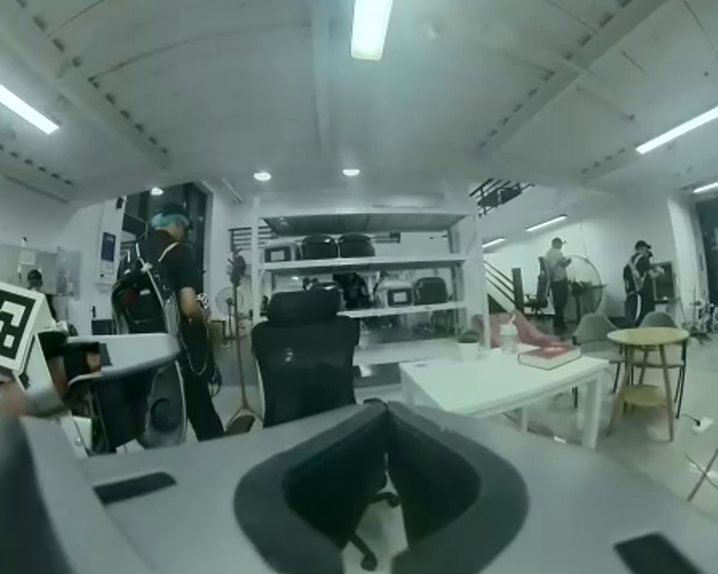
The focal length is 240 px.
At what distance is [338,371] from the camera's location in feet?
3.798

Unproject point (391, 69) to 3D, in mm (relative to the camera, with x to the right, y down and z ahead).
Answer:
(214, -1709, 1507)

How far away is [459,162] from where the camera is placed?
2569 mm

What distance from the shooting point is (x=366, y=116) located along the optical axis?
2.074m

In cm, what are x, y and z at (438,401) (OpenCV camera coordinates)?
(24.5, 36.6, 69.6)

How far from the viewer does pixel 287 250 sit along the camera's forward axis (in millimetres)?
1985

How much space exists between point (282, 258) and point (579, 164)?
4181mm

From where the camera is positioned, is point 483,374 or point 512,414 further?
point 512,414

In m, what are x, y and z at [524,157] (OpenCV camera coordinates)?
(2.217, -1.782, 2.602)

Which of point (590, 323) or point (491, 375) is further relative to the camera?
point (590, 323)

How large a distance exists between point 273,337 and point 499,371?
3.410ft

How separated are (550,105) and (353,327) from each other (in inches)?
96.77

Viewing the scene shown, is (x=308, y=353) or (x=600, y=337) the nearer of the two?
(x=308, y=353)

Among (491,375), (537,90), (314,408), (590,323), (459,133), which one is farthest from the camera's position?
(459,133)

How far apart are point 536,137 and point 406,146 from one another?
62.37 inches

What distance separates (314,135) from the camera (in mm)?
2306

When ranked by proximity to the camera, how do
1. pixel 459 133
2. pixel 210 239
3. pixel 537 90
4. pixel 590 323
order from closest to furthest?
1. pixel 537 90
2. pixel 590 323
3. pixel 459 133
4. pixel 210 239

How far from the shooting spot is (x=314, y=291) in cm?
124.9

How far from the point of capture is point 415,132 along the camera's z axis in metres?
2.303

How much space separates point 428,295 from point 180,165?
310.6 cm

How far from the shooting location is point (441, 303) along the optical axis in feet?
6.396

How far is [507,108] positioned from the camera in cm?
177.3

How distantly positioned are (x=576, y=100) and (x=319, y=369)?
124.43 inches
